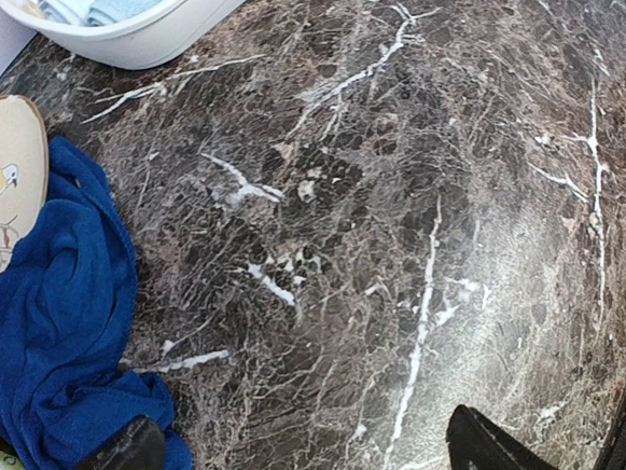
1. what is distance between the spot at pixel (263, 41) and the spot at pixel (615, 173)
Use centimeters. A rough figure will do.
around 36 cm
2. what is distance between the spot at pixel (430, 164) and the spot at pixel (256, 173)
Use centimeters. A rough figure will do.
around 13 cm
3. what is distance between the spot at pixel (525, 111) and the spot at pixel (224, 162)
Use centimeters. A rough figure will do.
around 27 cm
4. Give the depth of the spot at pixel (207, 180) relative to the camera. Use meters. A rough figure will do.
around 0.26 m
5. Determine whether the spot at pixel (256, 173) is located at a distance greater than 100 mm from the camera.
yes
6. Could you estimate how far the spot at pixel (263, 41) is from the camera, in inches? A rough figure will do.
around 12 in
